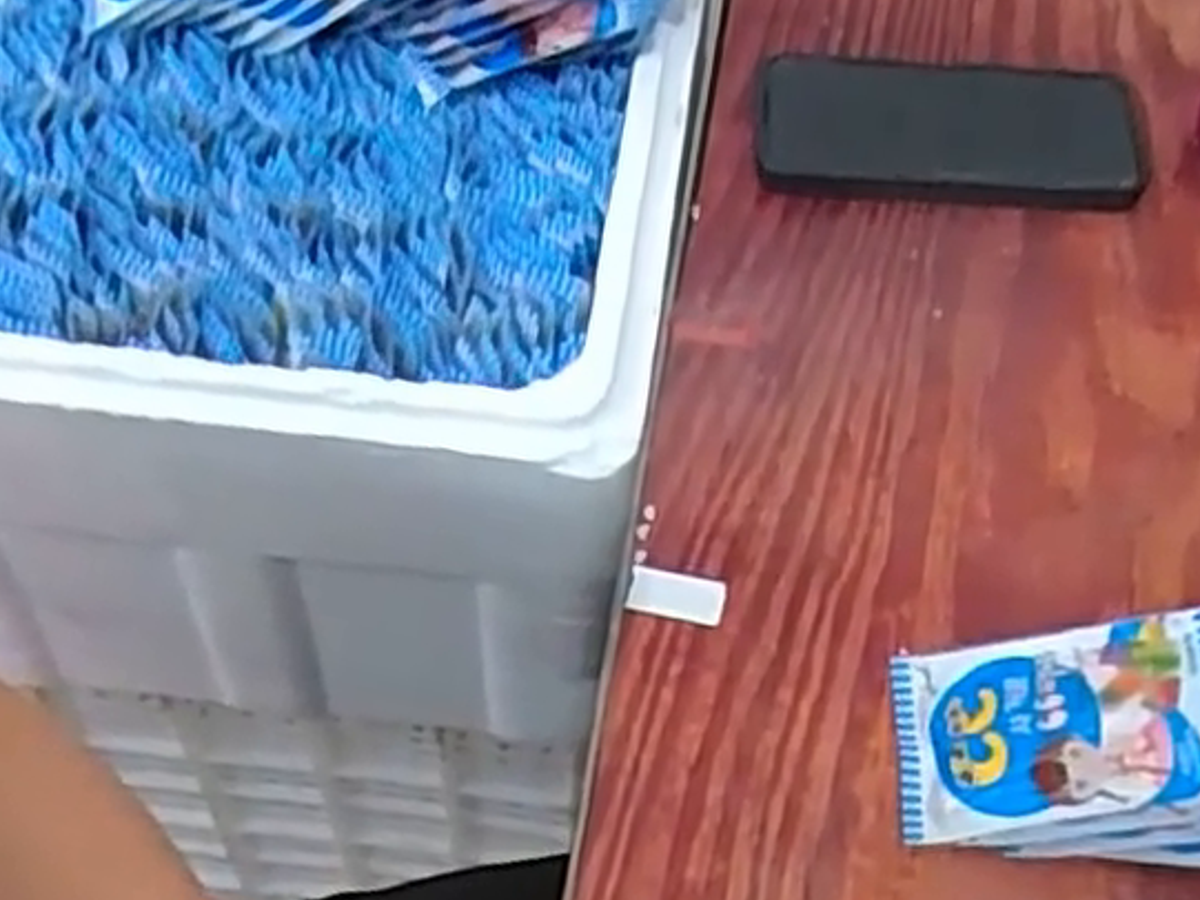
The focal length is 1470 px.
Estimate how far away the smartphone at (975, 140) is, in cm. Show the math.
Opposite edges: (756, 120), (1146, 145)
True span across the view ≈ 17.2 cm
Span in the image = √((1146 - 756)² + (145 - 120)²) = 391 px
Distance = focal length · true span / span in the image = 1470 · 17.2 / 391 = 64.7 cm
